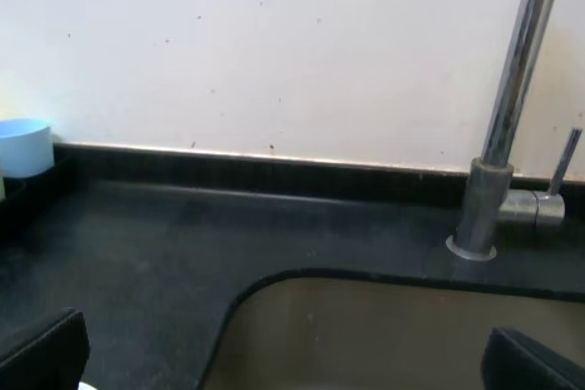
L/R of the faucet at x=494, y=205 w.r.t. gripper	Right.
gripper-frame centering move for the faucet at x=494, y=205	Right: 7.1 inches, down: 4.0 inches.
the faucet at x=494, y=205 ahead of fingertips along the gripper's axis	9.8 inches.
